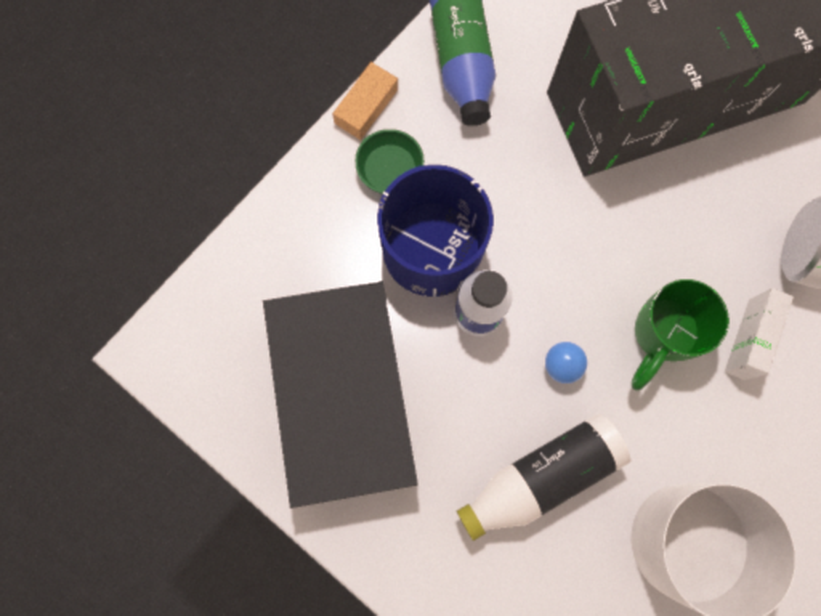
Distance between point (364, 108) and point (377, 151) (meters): 0.045
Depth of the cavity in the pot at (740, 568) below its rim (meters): 0.080
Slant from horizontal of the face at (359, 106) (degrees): 0
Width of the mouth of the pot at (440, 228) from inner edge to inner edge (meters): 0.096
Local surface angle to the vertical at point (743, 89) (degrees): 0
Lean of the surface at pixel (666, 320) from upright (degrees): 90
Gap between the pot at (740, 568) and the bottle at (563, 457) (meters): 0.038
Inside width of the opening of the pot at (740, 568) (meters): 0.104
